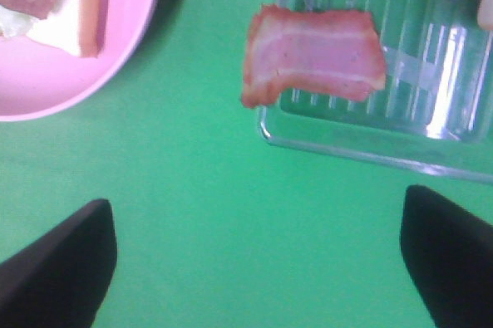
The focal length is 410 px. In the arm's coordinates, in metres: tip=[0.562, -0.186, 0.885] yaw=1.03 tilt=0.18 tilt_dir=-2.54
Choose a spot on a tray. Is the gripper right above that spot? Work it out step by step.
Tray: pixel (441, 119)
Where the gripper would land: (282, 102)
Error right in the image ≈ 0.092 m
Error up in the image ≈ -0.006 m
Image right, in the arm's axes = (cos(yaw), sin(yaw)) = (cos(1.03), sin(1.03)) = (0.515, 0.857)
Image up, in the arm's axes = (-sin(yaw), cos(yaw)) = (-0.857, 0.515)
Move = error right · image right + error up · image up = 0.092 · (0.515, 0.857) + (-0.006) · (-0.857, 0.515) = (0.053, 0.076) m
Goal = tip + move = (0.562, -0.186) + (0.053, 0.076) = (0.615, -0.110) m
Distance to move = √(0.053² + 0.076²) = 0.093 m
Lined up (within 0.02 m)? 0.093 ≥ 0.02, so no
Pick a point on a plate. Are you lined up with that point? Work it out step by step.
Plate: pixel (32, 80)
Where the gripper would land: (282, 102)
Error right in the image ≈ -0.155 m
Error up in the image ≈ 0.008 m
Image right, in the arm's axes = (cos(yaw), sin(yaw)) = (cos(1.03), sin(1.03)) = (0.515, 0.857)
Image up, in the arm's axes = (-sin(yaw), cos(yaw)) = (-0.857, 0.515)
Move = error right · image right + error up · image up = -0.155 · (0.515, 0.857) + 0.008 · (-0.857, 0.515) = (-0.087, -0.129) m
Goal = tip + move = (0.562, -0.186) + (-0.087, -0.129) = (0.475, -0.315) m
Distance to move = √((-0.087)² + (-0.129)²) = 0.156 m
Lined up (within 0.02 m)? 0.156 ≥ 0.02, so no
